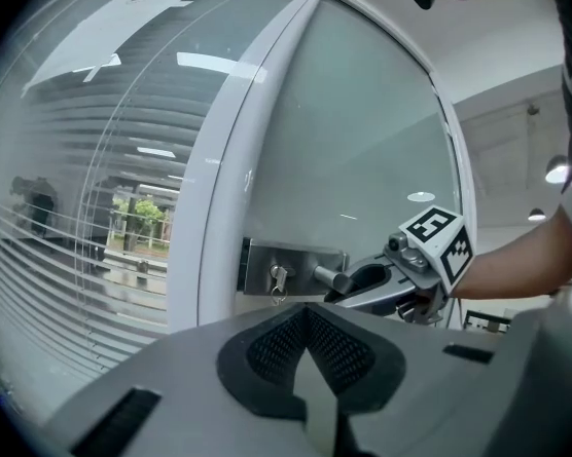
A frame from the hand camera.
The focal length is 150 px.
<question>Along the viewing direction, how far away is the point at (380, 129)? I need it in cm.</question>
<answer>Around 30.1 cm.</answer>
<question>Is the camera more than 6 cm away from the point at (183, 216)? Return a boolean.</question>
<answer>True</answer>
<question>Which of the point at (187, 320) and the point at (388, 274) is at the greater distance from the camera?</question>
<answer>The point at (388, 274).</answer>
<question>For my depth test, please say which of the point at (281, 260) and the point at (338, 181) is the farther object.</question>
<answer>The point at (338, 181).</answer>
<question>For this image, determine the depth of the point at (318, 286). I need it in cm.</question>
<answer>Around 22.6 cm.</answer>
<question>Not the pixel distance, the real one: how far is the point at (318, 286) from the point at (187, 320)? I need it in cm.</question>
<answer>Around 17.7 cm.</answer>
